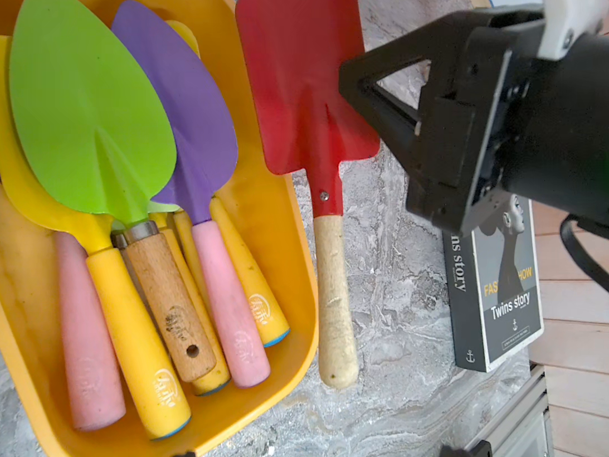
Question: How much farther away does the point at <203, 399> sit than the point at <185, 449>? Tell me briefly.
Answer: About 3.0 cm.

Question: Does the point at <557, 157> fall at a range of less than 7.7 cm from the camera?
Answer: No

Question: How much distance separates the camera from the point at <453, 407>? Tell me briefly.
Answer: Its depth is about 44.9 cm.

Question: Give me the depth of the point at <53, 127>. Tell me briefly.
Answer: I'd say 17.6 cm.

Question: What's the camera's distance to the point at <161, 168>? Tell me briefly.
Answer: Close to 20.7 cm.

Question: I'd like the distance from the camera to the point at <134, 455>. Tell me briefly.
Answer: Roughly 18.9 cm.

